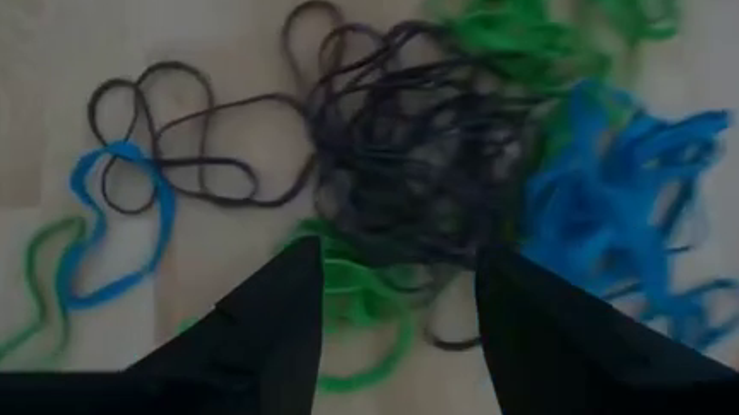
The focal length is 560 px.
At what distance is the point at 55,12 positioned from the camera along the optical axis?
0.743 ft

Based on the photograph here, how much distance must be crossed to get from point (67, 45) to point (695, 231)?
0.293m

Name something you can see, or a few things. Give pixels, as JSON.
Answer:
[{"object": "rubber bands", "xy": [442, 154]}]

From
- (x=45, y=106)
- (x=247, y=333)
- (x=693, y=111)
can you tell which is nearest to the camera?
(x=247, y=333)

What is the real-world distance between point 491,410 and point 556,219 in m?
0.085

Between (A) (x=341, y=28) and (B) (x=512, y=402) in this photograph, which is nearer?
(B) (x=512, y=402)

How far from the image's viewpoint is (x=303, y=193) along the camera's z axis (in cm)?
23.6

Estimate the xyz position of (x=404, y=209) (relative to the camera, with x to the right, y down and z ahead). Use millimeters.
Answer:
(14, 0, 235)

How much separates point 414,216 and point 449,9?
10.2cm

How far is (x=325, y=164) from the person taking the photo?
0.238m

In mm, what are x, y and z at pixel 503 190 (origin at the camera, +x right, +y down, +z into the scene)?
(57, -8, 242)

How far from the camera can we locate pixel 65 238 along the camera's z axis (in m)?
0.216

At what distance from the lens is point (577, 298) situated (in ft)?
0.260

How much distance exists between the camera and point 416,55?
0.252 meters

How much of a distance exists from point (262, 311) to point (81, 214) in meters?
0.177

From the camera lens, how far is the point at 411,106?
0.806 ft

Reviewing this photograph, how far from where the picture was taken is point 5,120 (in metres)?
0.218

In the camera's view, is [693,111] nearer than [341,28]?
No
